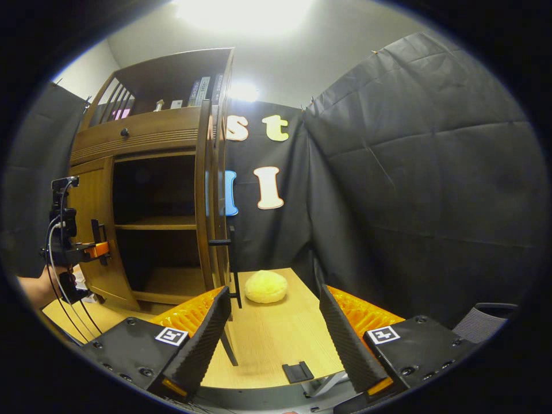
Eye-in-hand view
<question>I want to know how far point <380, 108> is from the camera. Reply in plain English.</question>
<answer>The camera is 61 cm from point <380, 108>.</answer>
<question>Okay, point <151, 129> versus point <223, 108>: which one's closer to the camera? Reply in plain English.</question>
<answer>That's point <151, 129>.</answer>
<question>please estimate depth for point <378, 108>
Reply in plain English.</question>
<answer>63 cm from the camera.</answer>
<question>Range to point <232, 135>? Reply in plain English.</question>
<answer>Estimated at 122 cm.</answer>
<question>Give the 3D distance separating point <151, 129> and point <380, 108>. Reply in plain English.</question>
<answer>About 87 cm apart.</answer>
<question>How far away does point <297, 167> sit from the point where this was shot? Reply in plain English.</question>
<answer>135 cm.</answer>
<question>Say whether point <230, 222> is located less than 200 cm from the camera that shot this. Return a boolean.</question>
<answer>True</answer>
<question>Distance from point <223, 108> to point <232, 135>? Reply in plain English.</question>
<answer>Best guess: 76 cm.</answer>
